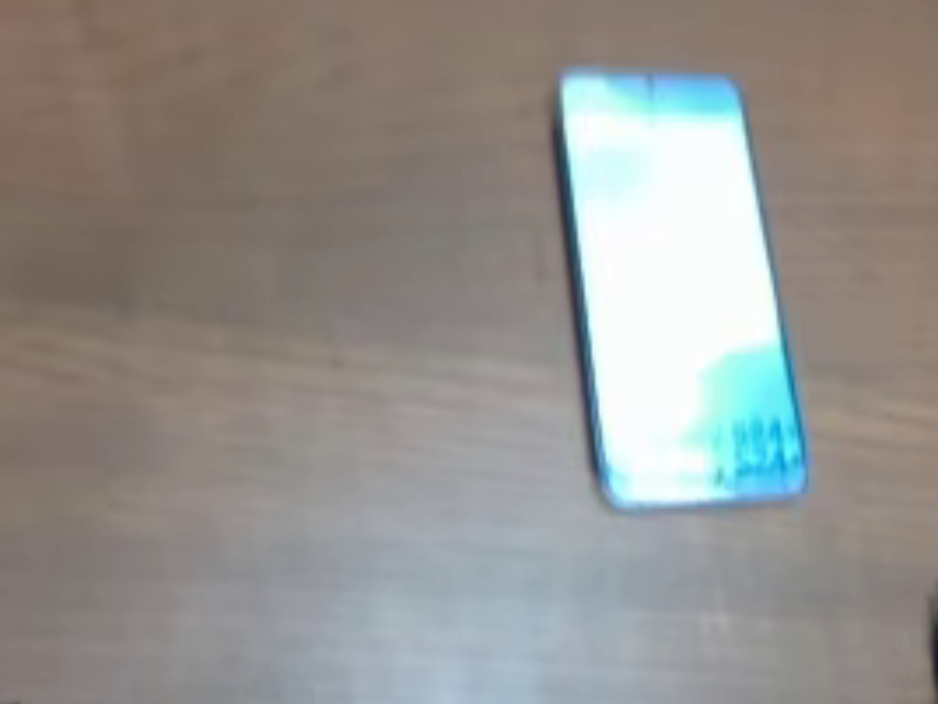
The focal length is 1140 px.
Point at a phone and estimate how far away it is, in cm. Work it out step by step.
Position in the image: (684, 348)
Opposite edges: (578, 298), (772, 271)
Span in the image = sqrt((772 - 578)**2 + (298 - 271)**2) = 196 px
Real span ~ 7.4 cm
Distance from the camera = focal length * real span / span in the image = 1140 * 7.4 / 196 = 43.0 cm
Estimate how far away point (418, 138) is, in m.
0.417
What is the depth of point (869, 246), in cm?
44.5
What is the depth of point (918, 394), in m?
0.426
